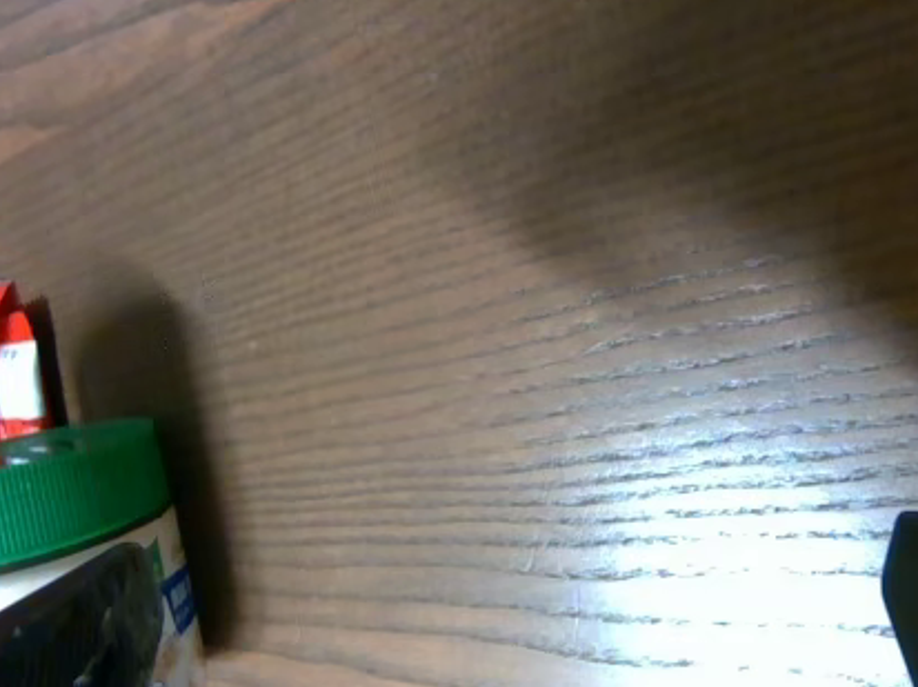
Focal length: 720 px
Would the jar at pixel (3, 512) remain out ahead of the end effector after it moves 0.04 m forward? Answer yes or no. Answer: Yes
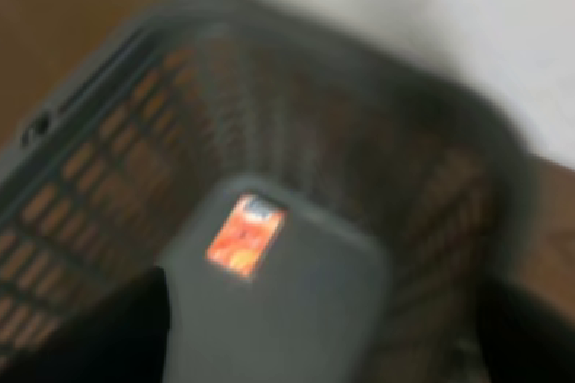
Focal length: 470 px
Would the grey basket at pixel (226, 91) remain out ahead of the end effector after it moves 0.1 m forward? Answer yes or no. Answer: Yes
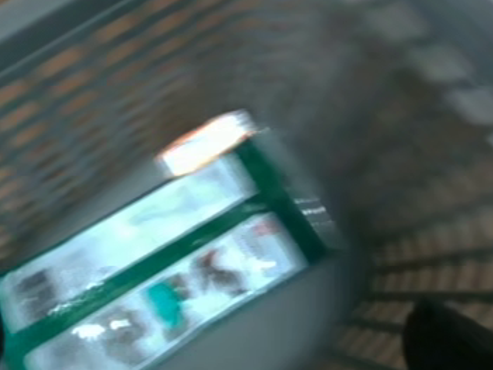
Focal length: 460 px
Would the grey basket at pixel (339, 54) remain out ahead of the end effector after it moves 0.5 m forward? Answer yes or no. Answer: No
